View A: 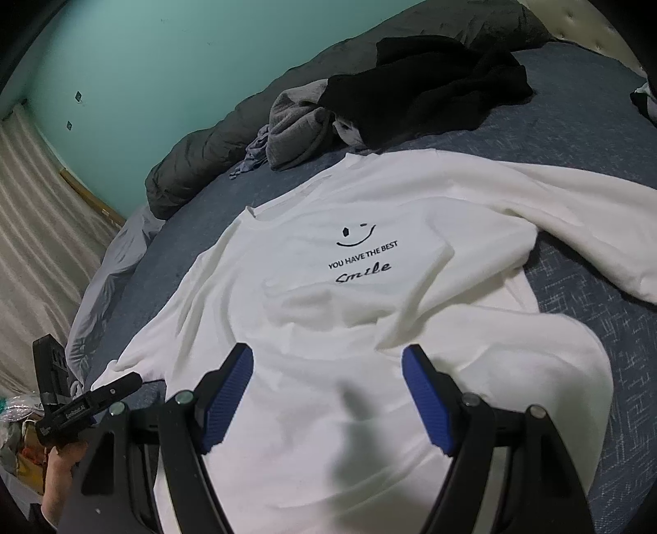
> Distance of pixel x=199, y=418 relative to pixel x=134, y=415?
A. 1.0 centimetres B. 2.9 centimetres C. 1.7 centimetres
B.
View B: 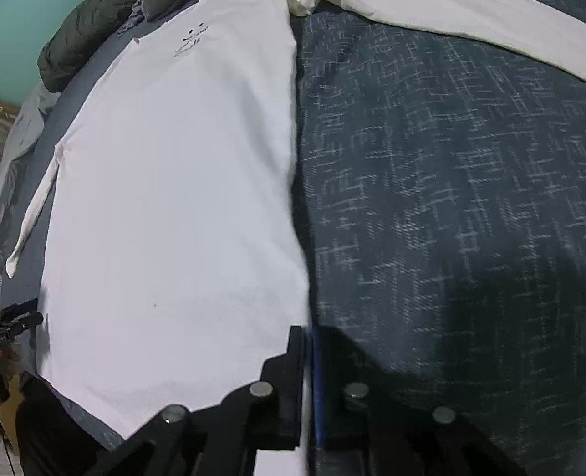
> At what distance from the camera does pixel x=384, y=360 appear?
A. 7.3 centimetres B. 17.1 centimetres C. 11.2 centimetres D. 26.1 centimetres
C.
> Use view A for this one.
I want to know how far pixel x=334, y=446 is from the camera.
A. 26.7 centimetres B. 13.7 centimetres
B.
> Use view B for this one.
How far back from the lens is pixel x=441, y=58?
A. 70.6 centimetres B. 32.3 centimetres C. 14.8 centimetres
C.
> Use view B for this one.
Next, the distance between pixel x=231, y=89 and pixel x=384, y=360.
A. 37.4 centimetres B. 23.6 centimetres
B.
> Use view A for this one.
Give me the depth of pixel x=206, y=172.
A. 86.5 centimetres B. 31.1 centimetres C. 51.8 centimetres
A.
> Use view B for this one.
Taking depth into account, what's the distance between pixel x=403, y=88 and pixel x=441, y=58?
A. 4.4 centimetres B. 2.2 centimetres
A.
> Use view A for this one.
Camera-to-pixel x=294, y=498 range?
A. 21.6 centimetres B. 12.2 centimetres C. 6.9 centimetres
B.
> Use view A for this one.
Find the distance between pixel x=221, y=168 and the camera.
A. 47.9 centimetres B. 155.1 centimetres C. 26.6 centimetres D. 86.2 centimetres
D.
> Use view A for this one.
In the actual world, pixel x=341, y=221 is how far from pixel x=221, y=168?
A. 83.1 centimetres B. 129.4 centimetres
A.
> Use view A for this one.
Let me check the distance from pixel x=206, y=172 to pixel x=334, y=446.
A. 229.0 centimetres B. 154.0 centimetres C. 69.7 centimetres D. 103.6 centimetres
D.
